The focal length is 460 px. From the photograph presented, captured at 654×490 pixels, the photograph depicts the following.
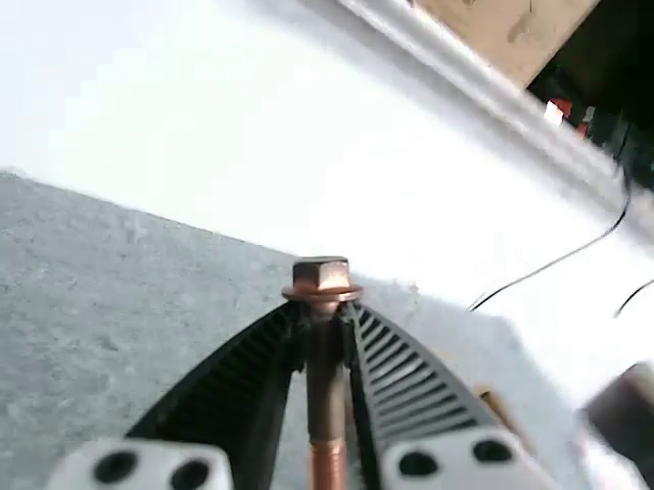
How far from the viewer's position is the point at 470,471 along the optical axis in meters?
0.070

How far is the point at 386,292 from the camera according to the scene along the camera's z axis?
0.606 metres

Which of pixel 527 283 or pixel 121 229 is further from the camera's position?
pixel 527 283

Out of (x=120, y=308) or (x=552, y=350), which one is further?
(x=552, y=350)

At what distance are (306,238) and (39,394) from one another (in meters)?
0.336

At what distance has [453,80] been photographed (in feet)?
1.615

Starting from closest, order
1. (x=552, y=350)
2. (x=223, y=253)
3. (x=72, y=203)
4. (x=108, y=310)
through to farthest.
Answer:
(x=108, y=310) → (x=72, y=203) → (x=223, y=253) → (x=552, y=350)

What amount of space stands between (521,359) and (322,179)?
41.7 centimetres

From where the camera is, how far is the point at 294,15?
399mm

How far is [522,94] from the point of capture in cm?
52.5

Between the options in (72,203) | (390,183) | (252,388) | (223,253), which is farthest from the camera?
(390,183)

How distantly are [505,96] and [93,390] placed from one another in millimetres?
490

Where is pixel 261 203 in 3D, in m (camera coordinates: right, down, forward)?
(-0.069, -0.046, 0.491)

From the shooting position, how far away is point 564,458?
0.514 meters

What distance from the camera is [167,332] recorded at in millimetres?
333

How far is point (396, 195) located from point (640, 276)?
0.651 metres

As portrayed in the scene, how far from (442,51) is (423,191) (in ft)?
0.562

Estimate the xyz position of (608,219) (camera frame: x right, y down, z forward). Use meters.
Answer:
(0.470, -0.045, 0.770)

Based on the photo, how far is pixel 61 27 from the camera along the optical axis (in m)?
0.335

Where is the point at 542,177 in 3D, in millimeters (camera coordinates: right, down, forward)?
(304, -99, 651)

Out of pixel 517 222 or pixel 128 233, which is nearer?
pixel 128 233

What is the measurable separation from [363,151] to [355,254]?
144 mm

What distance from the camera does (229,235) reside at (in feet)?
1.627
